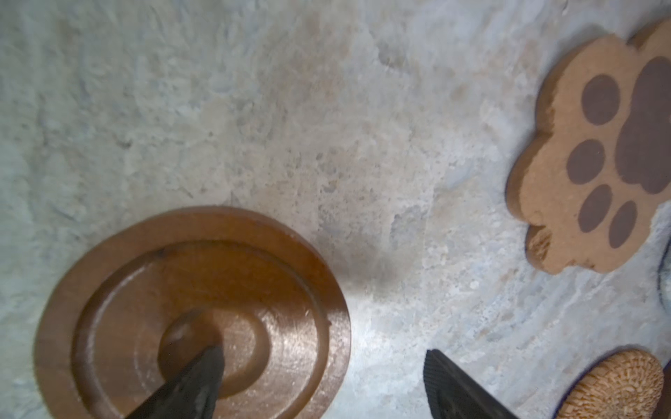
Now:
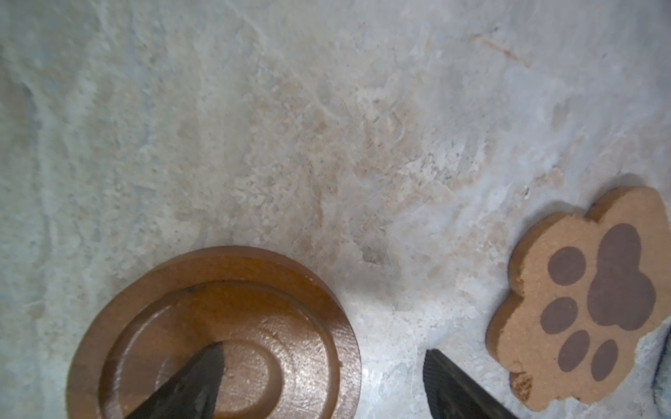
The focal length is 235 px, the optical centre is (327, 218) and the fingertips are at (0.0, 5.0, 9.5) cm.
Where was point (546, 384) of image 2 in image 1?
[564, 243]
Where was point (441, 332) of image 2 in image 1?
[460, 174]
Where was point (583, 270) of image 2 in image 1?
[616, 108]
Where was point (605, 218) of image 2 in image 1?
[646, 46]
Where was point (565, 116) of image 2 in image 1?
out of view
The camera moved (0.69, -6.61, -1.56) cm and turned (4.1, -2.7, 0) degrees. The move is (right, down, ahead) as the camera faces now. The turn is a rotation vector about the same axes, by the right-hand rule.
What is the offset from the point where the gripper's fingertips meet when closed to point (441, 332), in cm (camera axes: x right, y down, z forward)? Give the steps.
In image 1: (460, 174)
Lens distortion: small
Corrected for the turn = (460, 174) rotated by (-4.1, 2.7, 0) degrees = (473, 190)
Disparity in y = 190 - 332 = -142 px
Pixels from centre = 190 - 218 = -28 px
Depth = (focal length × move down - pixels from centre × move ahead) / disparity = (235 × (-6.61) - (-28) × (-1.56)) / (-142) = (-1553.35 - 43.68) / (-142) = -1597.03 / (-142) = 11.2 cm
Right of the camera ≈ 5.5 cm
Down from the camera ≈ 5.1 cm
From the fingertips = (right, down, depth) - fingertips = (5.5, 5.1, 11.2) - (0.0, 5.0, 9.5) = (5.5, 0.1, 1.7) cm
Is that point where the fingertips would close? no
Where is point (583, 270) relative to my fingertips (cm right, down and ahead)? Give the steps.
In image 1: (616, 108)
Lens distortion: small
Corrected for the turn = (616, 108) rotated by (-4.1, 2.7, 0) degrees = (636, 122)
Disparity in y = 122 - 270 = -148 px
Pixels from centre = 122 - 218 = -96 px
Depth = (focal length × move down - pixels from centre × move ahead) / disparity = (235 × (-6.61) - (-96) × (-1.56)) / (-148) = (-1553.35 - 149.76) / (-148) = -1703.11 / (-148) = 11.5 cm
Right of the camera ≈ 12.6 cm
Down from the camera ≈ 2.3 cm
From the fingertips = (right, down, depth) - fingertips = (12.6, 2.3, 11.5) - (0.0, 5.0, 9.5) = (12.6, -2.7, 2.0) cm
Is that point where the fingertips would close? no
